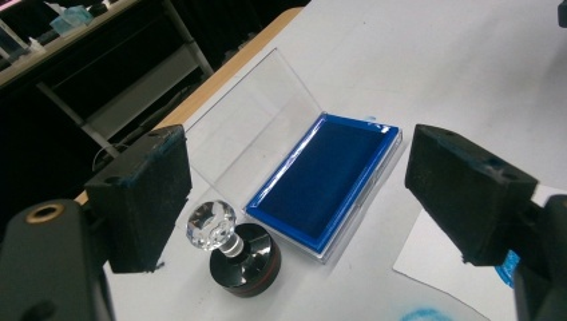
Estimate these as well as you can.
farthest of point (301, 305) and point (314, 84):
point (314, 84)
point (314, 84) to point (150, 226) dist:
336 mm
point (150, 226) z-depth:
76 mm
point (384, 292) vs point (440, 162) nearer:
point (440, 162)
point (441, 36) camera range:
354 mm
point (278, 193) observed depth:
258 mm
